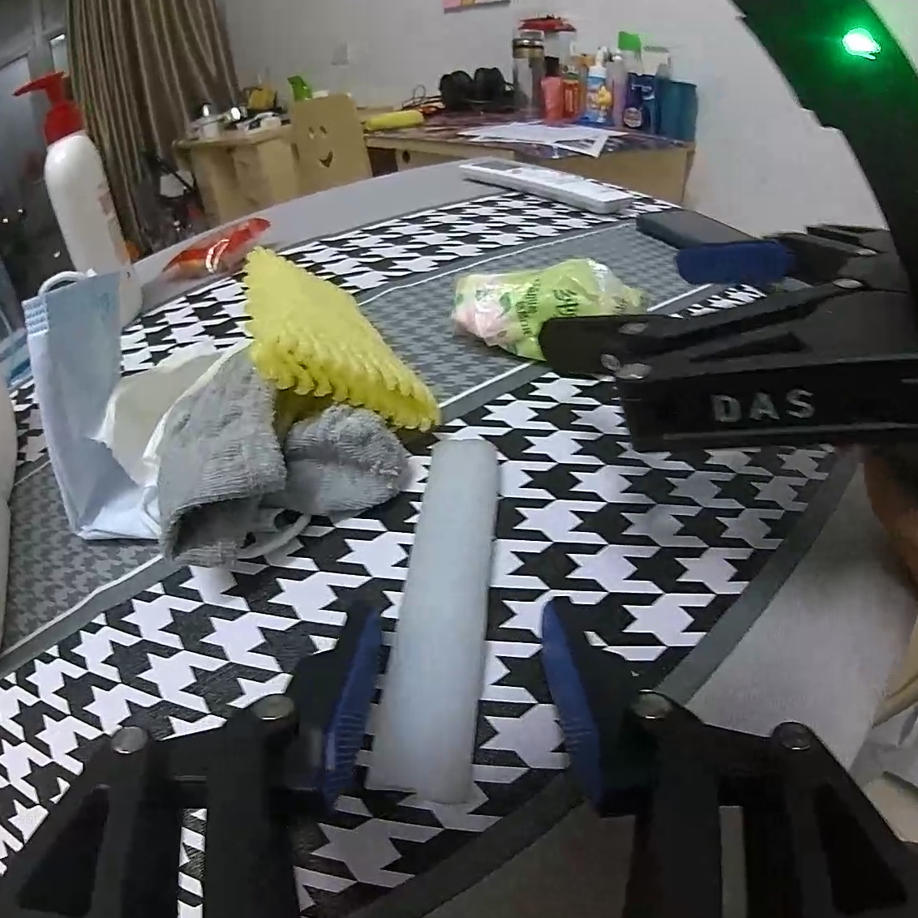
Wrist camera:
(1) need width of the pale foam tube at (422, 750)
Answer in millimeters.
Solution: 22 mm.
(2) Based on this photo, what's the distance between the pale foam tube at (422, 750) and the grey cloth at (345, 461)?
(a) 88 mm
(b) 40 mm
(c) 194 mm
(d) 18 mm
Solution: a
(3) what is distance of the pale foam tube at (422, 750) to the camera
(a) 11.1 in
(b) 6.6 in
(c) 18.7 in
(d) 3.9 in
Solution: d
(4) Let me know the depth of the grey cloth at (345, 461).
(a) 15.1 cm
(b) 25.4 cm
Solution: a
